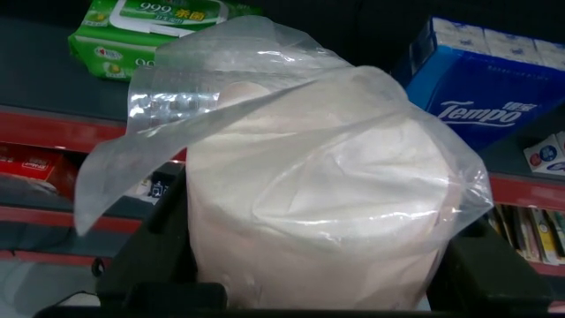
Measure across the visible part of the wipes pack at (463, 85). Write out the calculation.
True size: about 17.6 cm
Endpoints: (394, 70), (556, 105)
Size in pixels = sqrt((556 - 394)^2 + (105 - 70)^2) = 166 px
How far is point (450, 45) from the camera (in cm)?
26.1
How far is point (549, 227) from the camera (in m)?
0.832
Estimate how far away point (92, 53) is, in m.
0.324
